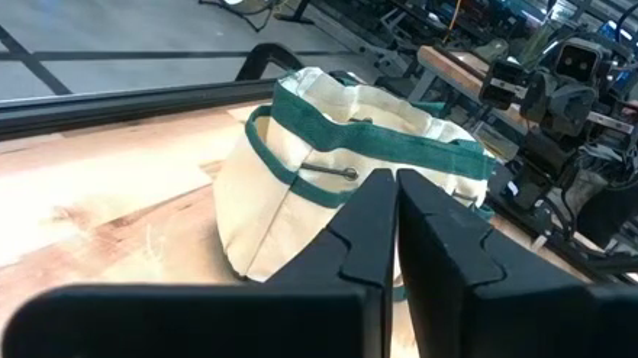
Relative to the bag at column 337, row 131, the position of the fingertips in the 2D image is lower.
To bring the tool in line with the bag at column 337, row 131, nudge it left.
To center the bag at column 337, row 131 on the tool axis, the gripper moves 0.022 metres left and 0.056 metres down.
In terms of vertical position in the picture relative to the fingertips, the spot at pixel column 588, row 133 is further up.
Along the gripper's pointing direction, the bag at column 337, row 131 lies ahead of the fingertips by 0.175 metres.
